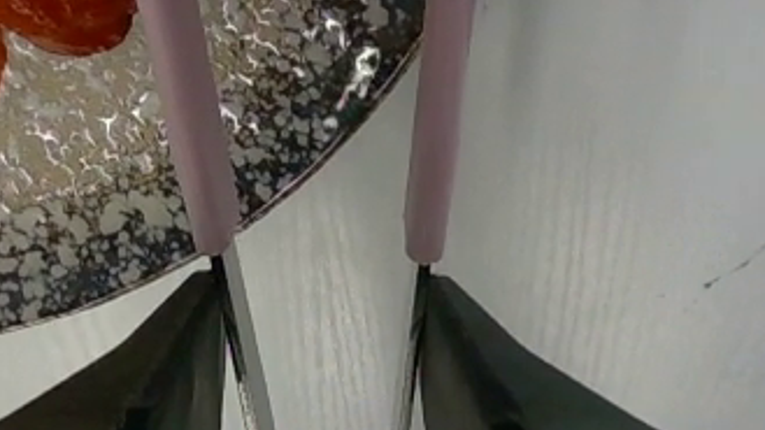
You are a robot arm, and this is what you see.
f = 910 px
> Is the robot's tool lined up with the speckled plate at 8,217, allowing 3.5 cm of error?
no
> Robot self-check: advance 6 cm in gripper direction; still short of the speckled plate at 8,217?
no
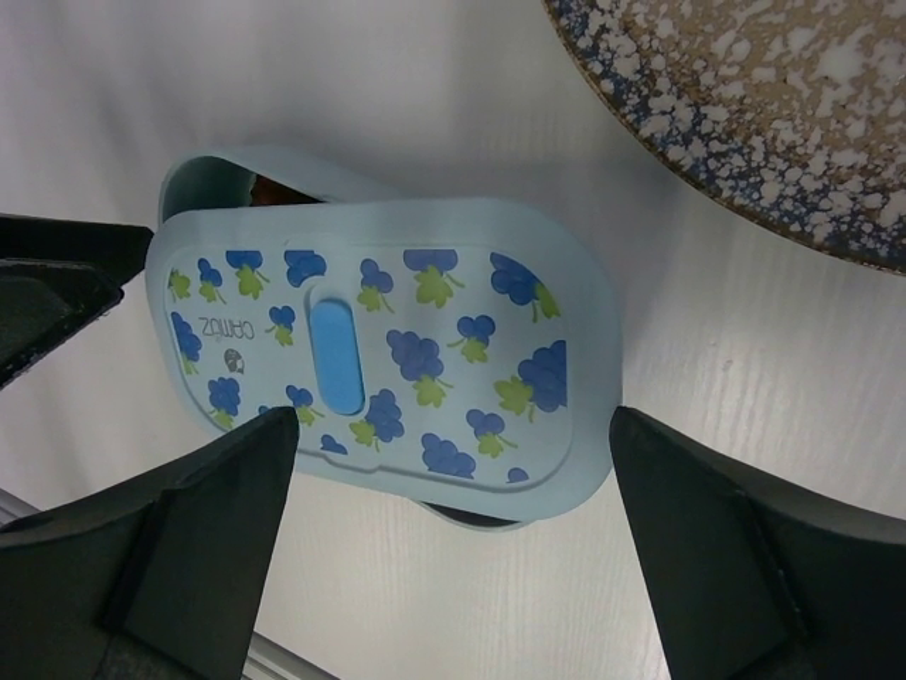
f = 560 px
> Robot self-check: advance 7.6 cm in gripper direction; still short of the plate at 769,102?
no
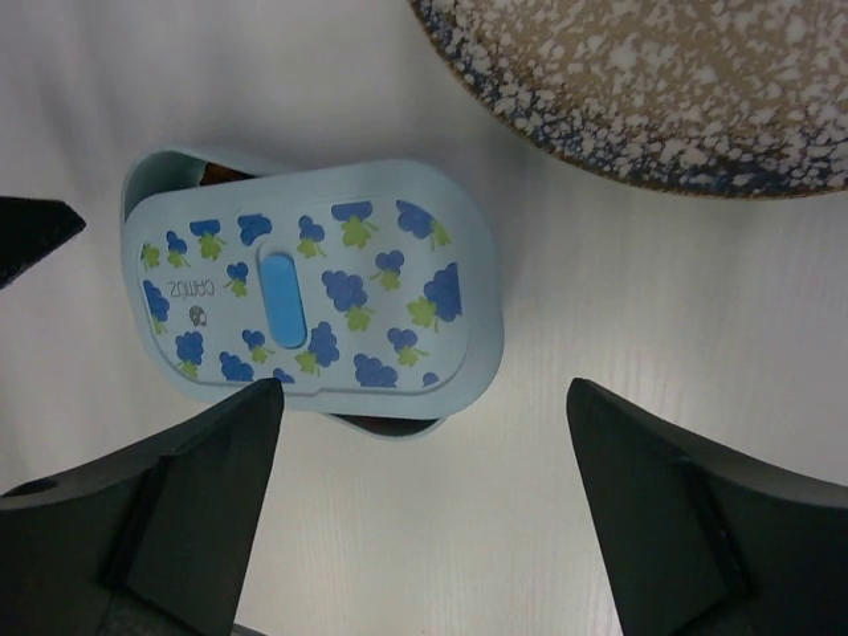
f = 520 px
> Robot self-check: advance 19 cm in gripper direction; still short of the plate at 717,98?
no
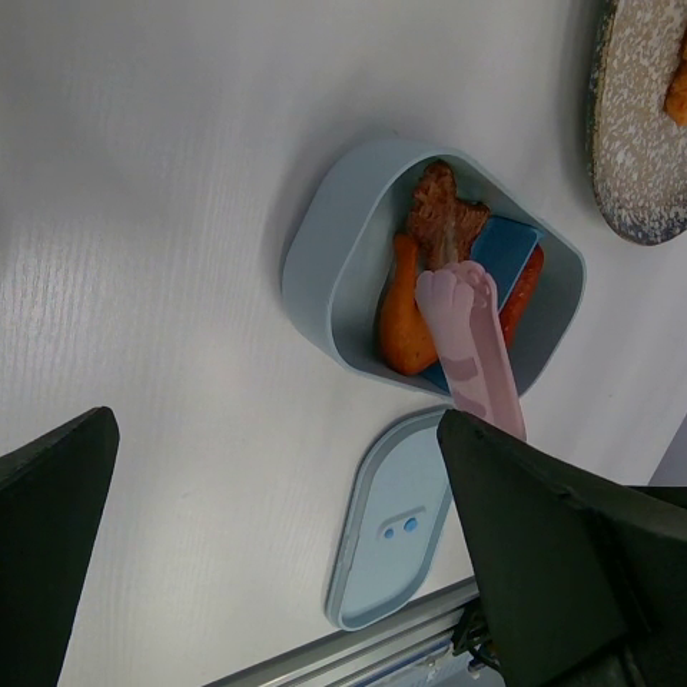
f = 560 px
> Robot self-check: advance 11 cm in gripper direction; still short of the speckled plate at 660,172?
yes
